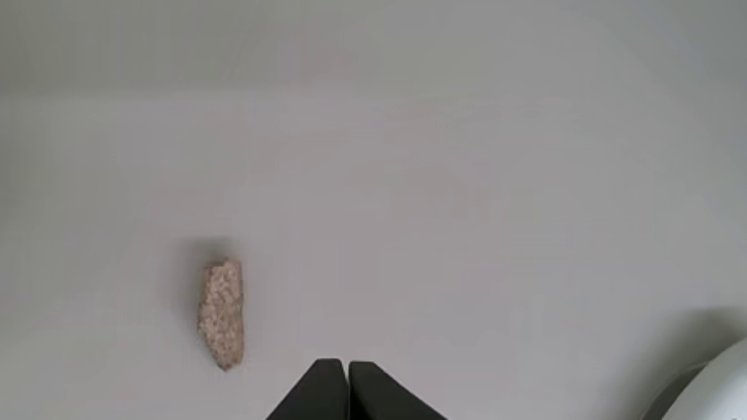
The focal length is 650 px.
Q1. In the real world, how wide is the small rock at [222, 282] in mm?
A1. Approximately 26 mm

